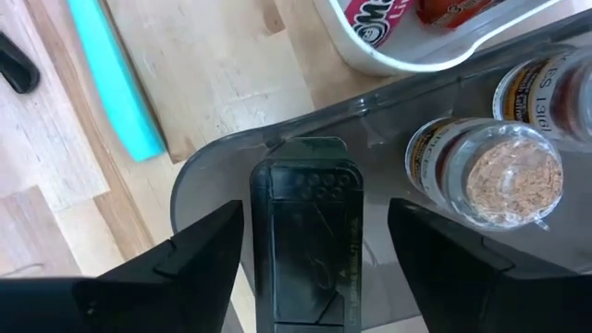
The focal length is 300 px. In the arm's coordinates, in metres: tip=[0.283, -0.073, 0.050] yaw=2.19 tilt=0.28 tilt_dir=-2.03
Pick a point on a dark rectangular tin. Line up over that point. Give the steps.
Dark rectangular tin: pixel (305, 242)
Going straight down, the gripper lands at: (323, 215)
Gap right in the picture ≈ -0.004 m
Gap up in the picture ≈ -0.001 m
Picture right, in the arm's axes = (cos(yaw), sin(yaw)) = (cos(2.19), sin(2.19)) = (-0.580, 0.814)
Picture up, in the arm's axes = (-sin(yaw), cos(yaw)) = (-0.814, -0.580)
Move = gap right × picture right + gap up × picture up = -0.004 × (-0.580, 0.814) + (-0.001) × (-0.814, -0.580) = (0.003, -0.003) m
Goal = tip + move = (0.283, -0.073) + (0.003, -0.003) = (0.286, -0.076) m
Length of the move = √(0.003² + (-0.003)²) = 0.004 m
Lined up before the move (within 0.02 m)? 0.004 < 0.02, so yes
